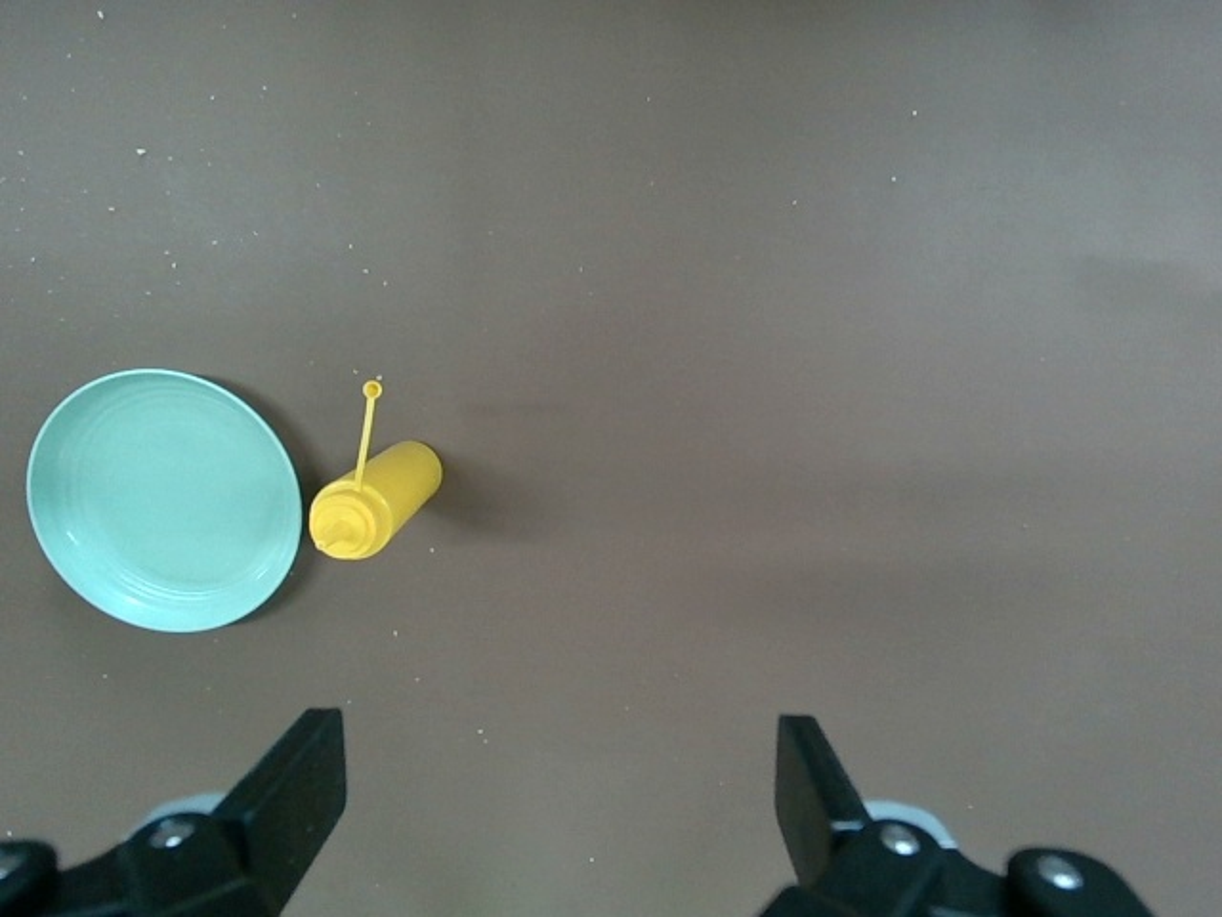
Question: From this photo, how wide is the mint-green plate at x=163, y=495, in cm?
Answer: Maybe 19.5 cm.

